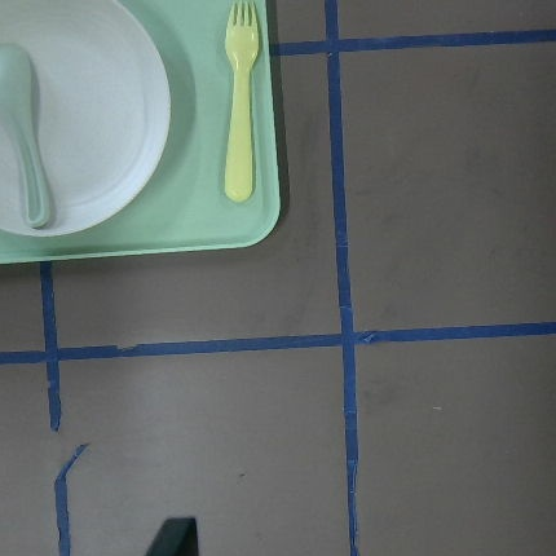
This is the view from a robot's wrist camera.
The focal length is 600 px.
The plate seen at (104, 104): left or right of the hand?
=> Left.
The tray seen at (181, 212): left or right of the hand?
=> Left.
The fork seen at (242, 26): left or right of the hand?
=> Left.
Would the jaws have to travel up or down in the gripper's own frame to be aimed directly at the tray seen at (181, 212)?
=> Up.
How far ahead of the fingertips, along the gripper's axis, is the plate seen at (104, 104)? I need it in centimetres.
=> ~33.8 cm.
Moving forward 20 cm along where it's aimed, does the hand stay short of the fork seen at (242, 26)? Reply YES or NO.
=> YES.
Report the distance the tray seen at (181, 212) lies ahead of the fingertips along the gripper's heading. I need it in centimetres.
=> ~33.6 cm.
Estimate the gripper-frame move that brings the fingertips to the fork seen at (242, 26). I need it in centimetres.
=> Left by 8.6 cm, up by 24.8 cm, forward by 33.7 cm.
